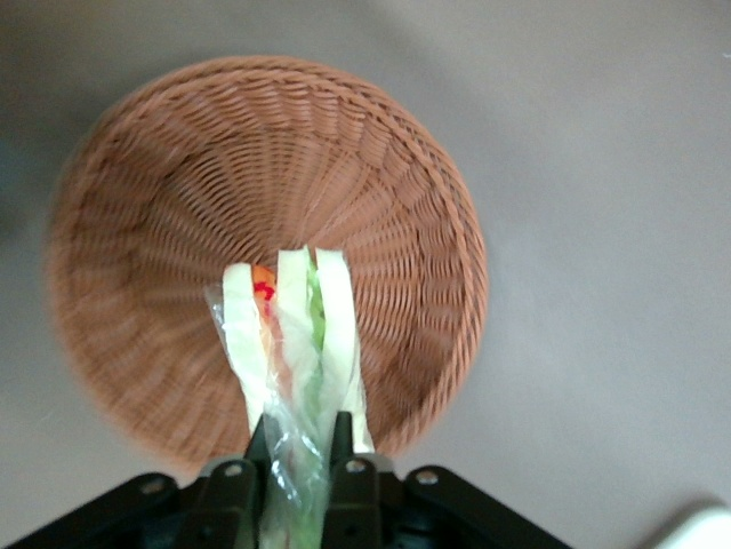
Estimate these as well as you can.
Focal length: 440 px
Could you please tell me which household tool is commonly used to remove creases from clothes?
An iron

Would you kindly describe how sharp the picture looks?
Slightly blurry and soft

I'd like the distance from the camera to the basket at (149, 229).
0.325 meters

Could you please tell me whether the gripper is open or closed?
The gripper is closed around the clear plastic wrapping.

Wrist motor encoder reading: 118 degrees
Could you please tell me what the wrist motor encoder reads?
118 degrees

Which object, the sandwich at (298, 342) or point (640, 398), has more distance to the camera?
point (640, 398)

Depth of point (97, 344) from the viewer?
0.313 meters

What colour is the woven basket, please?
Orange-brown

